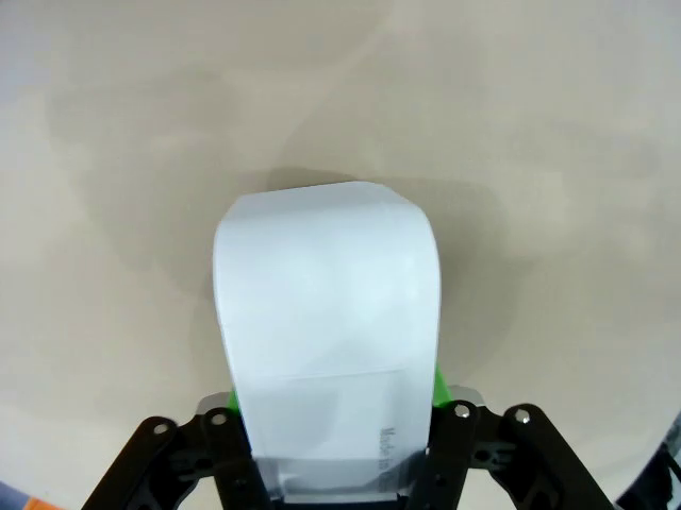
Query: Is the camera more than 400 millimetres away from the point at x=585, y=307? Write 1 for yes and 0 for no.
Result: 0
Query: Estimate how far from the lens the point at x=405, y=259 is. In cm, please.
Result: About 7.7 centimetres.
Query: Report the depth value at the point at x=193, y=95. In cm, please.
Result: Maybe 12.3 centimetres.
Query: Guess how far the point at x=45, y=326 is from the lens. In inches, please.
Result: Approximately 5.9 inches.
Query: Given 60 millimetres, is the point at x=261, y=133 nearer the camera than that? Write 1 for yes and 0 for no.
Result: 0
